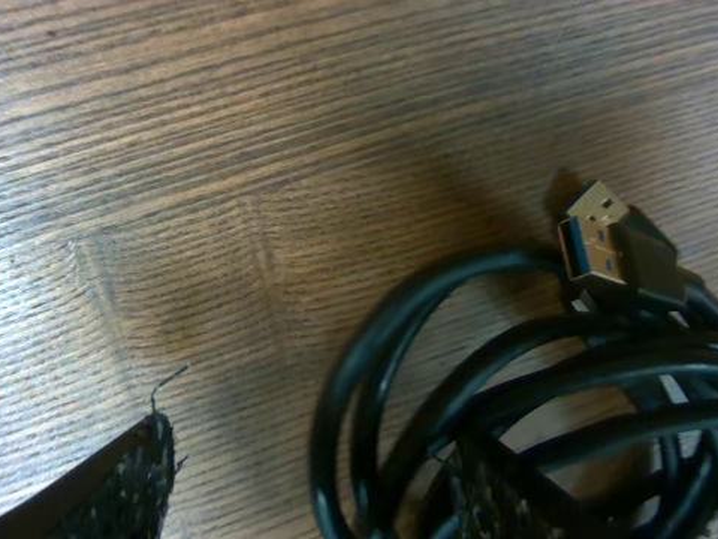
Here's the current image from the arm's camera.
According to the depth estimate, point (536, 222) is 13.4 centimeters from the camera.
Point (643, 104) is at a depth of 13.7 centimeters.
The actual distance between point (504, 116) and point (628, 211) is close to 4.2 centimeters.
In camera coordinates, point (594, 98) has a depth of 13.1 centimeters.
